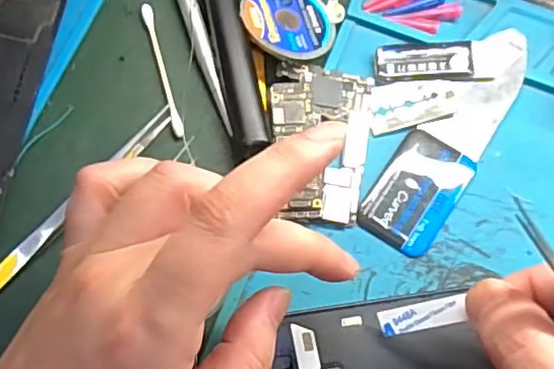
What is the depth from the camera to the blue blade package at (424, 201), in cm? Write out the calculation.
Opposite edges: (447, 144), (385, 242)
Physical span across the view: about 5.2 cm
Span in pixels = sqrt((447 - 385)^2 + (242 - 144)^2) = 116 px
Focal length: about 600 px
Depth = focal length * physical span / span in pixels = 600 * 5.2 / 116 = 26.9 cm
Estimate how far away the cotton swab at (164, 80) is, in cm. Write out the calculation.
Opposite edges: (144, 3), (180, 140)
Physical span across the view: about 6.7 cm
Span in pixels = sqrt((180 - 144)^2 + (140 - 3)^2) = 142 px
Depth = focal length * physical span / span in pixels = 600 * 6.7 / 142 = 28.3 cm
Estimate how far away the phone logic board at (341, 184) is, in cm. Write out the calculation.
Opposite edges: (318, 67), (315, 223)
Physical span across the view: about 7.0 cm
Span in pixels = sqrt((318 - 315)^2 + (223 - 67)^2) = 156 px
Depth = focal length * physical span / span in pixels = 600 * 7.0 / 156 = 26.9 cm
